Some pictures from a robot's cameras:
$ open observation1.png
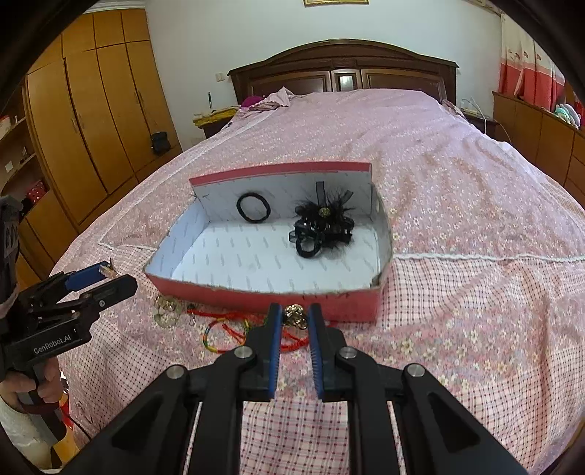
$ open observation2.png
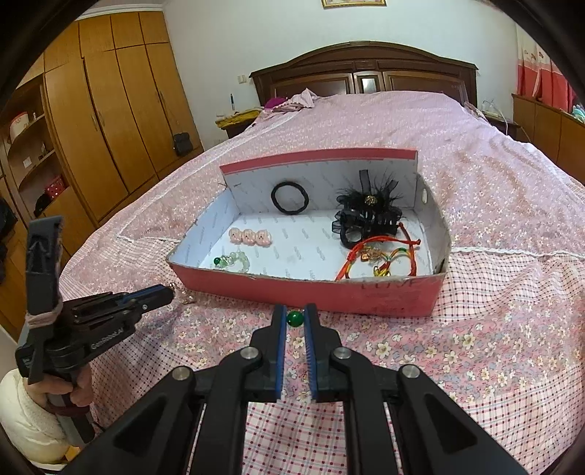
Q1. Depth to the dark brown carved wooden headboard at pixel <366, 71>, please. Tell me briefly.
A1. 1326 mm, roughly.

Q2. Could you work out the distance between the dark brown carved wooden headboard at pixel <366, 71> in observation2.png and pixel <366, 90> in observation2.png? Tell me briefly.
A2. About 184 mm, straight-line.

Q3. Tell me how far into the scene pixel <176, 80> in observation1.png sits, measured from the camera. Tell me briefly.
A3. About 1623 mm.

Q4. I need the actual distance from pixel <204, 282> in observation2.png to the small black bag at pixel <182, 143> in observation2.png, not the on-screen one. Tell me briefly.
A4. Around 2347 mm.

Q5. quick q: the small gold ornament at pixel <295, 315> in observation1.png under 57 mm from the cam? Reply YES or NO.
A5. NO

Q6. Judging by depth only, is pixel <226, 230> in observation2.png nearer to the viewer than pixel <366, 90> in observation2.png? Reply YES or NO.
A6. YES

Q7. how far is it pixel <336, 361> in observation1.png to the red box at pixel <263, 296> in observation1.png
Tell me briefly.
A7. Straight line: 121 mm.

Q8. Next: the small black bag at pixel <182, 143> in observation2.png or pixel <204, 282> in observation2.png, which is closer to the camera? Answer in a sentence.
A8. It's pixel <204, 282> in observation2.png.

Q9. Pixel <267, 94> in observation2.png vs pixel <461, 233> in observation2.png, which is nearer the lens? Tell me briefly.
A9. Looks like pixel <461, 233> in observation2.png.

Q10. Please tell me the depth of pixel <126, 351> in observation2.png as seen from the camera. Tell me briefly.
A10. Looks like 182 mm.

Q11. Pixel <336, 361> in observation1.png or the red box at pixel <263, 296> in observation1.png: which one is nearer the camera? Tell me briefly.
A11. Pixel <336, 361> in observation1.png.

